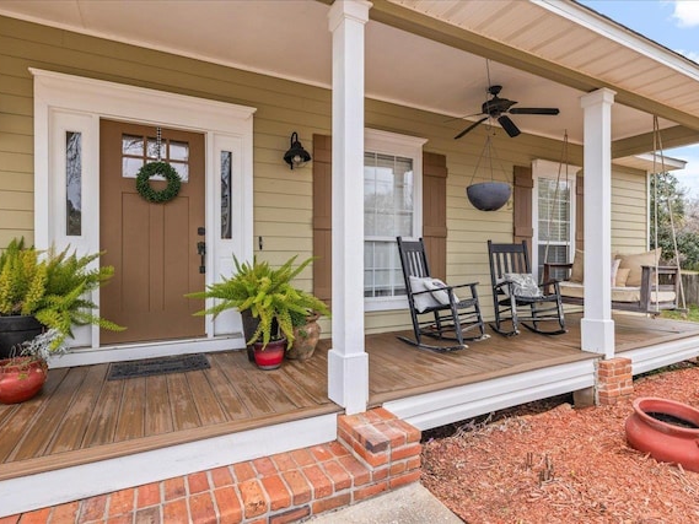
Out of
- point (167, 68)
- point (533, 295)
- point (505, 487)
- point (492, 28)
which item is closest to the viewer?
point (505, 487)

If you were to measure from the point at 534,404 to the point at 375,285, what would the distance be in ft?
6.05

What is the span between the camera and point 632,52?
2.80 metres

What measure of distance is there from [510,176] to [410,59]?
234cm

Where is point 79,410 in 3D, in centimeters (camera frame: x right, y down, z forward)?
(-140, 77, 206)

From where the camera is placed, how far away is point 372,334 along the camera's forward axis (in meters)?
4.03

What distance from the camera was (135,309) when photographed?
3132 millimetres

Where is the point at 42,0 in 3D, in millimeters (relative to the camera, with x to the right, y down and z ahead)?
(-1978, -1686, 2572)

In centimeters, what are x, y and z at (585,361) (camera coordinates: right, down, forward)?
(188, 79, 312)

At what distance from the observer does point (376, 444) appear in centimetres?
182

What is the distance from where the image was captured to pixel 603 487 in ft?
6.60

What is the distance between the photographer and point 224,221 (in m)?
3.37

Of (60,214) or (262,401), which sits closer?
(262,401)

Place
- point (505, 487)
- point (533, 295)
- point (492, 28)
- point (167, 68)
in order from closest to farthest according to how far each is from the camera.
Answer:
point (505, 487) < point (492, 28) < point (167, 68) < point (533, 295)

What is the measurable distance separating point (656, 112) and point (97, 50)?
15.7 feet

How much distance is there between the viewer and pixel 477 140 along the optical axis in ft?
15.5

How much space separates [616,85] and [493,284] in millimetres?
2007

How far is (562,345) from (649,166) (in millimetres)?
4574

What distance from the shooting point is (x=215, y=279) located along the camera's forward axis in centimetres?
333

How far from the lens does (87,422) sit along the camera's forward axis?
1920 mm

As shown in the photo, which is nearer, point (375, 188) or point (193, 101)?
point (193, 101)

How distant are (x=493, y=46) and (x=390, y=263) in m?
2.26

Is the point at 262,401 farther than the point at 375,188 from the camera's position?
No
